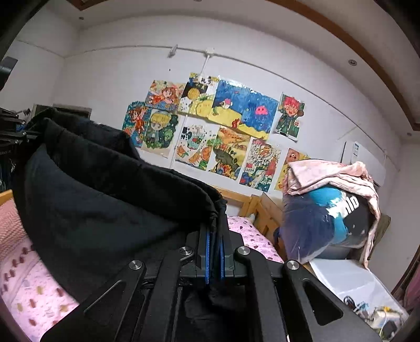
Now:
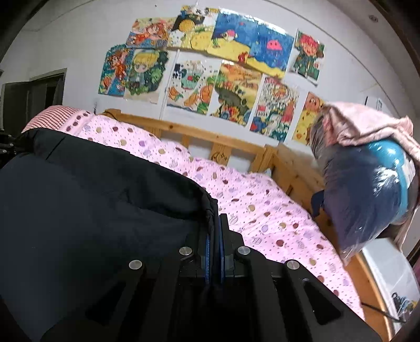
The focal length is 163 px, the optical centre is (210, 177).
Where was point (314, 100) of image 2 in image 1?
[294, 155]
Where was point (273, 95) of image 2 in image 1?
[259, 154]
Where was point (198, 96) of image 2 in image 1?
[199, 155]
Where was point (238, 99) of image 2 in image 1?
[231, 158]
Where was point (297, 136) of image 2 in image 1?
[279, 186]
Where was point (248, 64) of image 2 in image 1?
[240, 129]
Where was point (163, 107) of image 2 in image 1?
[172, 161]
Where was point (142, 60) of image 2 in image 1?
[158, 120]
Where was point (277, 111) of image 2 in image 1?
[261, 167]
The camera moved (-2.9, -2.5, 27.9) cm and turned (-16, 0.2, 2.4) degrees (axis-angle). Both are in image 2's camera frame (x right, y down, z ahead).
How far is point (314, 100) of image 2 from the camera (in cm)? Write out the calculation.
Match in image 1: (294, 155)
Lens distortion: too large to triangulate
Depth by eye: about 85.9 cm
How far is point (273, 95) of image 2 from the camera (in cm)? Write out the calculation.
Match in image 1: (259, 154)
Lens distortion: too large to triangulate
Depth by eye: about 87.4 cm
